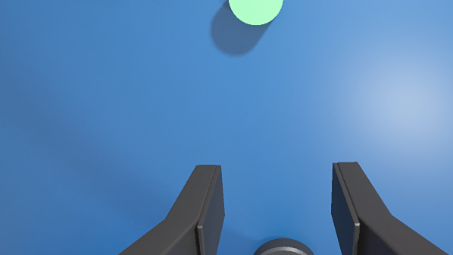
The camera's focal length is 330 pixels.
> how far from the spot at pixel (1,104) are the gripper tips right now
It's 17.0 inches.
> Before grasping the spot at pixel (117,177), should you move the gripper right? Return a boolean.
false
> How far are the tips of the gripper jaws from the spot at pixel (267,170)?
11.8 inches, roughly.
